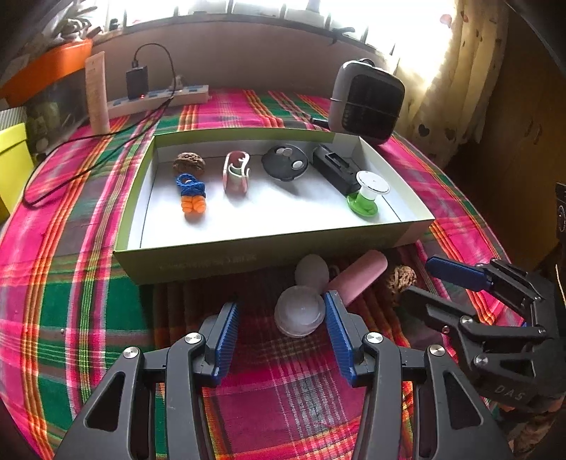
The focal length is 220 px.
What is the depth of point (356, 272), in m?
0.129
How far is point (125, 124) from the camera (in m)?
0.266
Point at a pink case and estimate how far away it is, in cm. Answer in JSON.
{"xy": [354, 280], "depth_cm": 12.5}
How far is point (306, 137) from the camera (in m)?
0.229
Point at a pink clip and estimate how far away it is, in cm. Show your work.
Pixel: (234, 174)
Opposite edges: (222, 171), (248, 172)
Apparent size = √((248 - 222)² + (172 - 171)²) = 26 px
Actual size ≈ 2.3 cm
Depth = focal length · actual size / apparent size = 220 · 2.3 / 26 = 19.5 cm
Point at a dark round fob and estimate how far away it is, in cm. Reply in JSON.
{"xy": [286, 162], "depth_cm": 20.0}
